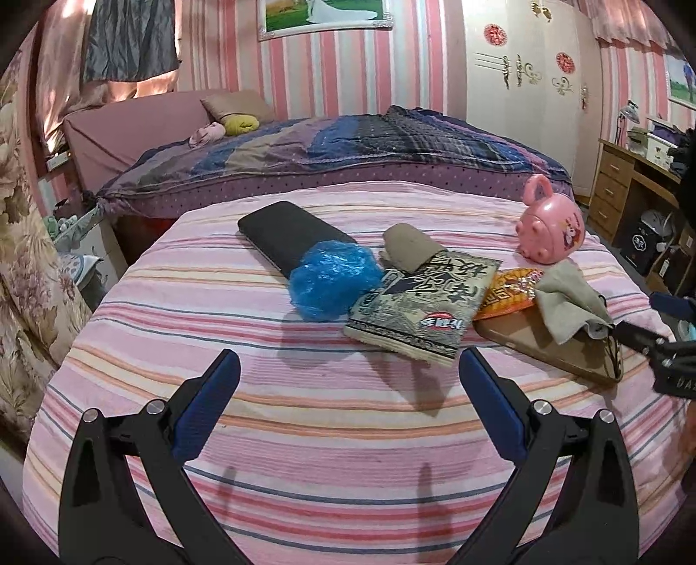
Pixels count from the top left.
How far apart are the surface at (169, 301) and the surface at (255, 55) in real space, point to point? 293.3 centimetres
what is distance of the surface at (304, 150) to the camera 80.4 centimetres
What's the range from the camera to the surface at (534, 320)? 18.5 centimetres
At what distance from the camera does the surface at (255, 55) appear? 192.3 centimetres
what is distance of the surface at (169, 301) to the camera 22.5 centimetres
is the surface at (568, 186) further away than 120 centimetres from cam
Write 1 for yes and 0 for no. 0
